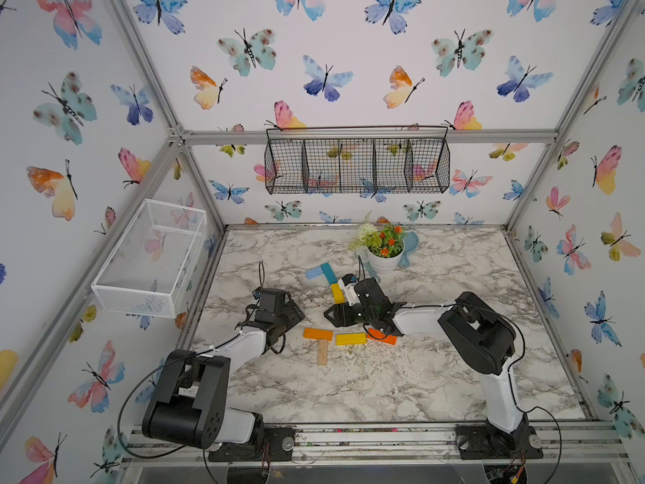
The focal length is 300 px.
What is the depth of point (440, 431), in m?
0.784
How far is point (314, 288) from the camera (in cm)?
105.1
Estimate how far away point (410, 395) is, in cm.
83.4
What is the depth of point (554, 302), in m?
1.022
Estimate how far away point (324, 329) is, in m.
0.949
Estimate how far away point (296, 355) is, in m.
0.903
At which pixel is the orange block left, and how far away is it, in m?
(308, 332), 0.938 m
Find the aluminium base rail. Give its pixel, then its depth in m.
(499, 444), 0.652 m
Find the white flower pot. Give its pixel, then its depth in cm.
(385, 265), 103.6 cm
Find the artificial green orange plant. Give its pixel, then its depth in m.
(388, 242), 0.984 m
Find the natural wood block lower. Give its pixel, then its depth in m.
(322, 358), 0.883 m
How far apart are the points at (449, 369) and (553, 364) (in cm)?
30.5
